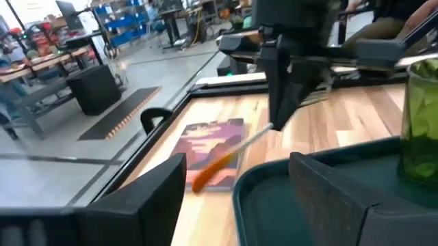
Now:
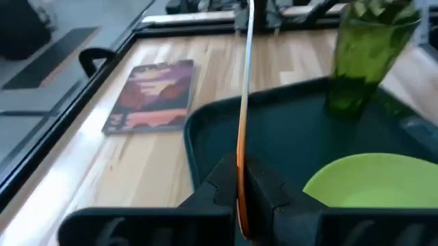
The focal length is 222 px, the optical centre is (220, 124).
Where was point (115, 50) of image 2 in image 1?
[171, 109]
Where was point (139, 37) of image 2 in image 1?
[193, 97]
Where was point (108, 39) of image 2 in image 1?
[166, 97]
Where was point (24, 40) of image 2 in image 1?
[101, 100]
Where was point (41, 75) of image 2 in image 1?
[108, 128]
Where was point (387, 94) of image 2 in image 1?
out of view
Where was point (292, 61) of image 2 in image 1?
[350, 119]
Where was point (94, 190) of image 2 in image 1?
out of view
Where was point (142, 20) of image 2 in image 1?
[196, 82]
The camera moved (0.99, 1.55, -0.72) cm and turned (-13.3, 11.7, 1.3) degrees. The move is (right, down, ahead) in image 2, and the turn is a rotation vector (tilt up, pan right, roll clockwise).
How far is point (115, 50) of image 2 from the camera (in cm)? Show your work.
Same point in image 1: (171, 109)
Lens distortion: small
With the camera's turn undone = (171, 109) rotated by (13.3, -11.7, -1.3) degrees = (116, 54)
Parallax in y = 54 - 50 = 4 px, too small to triangulate
Estimated depth ≈ 58.1 cm
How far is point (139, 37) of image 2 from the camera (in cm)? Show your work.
Same point in image 1: (193, 97)
Lens distortion: small
With the camera's turn undone = (193, 97) rotated by (13.3, -11.7, -1.3) degrees = (140, 40)
Parallax in y = 40 - 37 = 3 px, too small to triangulate
Estimated depth ≈ 67.6 cm
